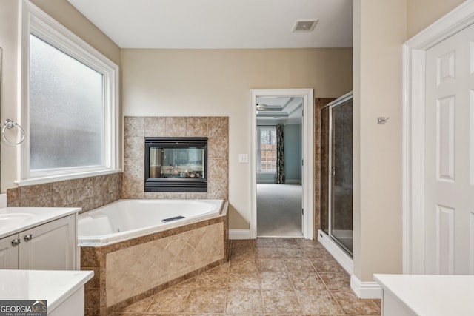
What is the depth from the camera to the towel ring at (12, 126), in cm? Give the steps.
Opposite edges: (12, 119), (12, 145)
Real size parallel to the image plane ≈ 18.1 cm
Size in the image = 145 − 119 = 26 px
Focal length ≈ 240 px
Distance from the camera = focal length × real size / size in the image = 240 × 18.1 / 26 = 167.1 cm
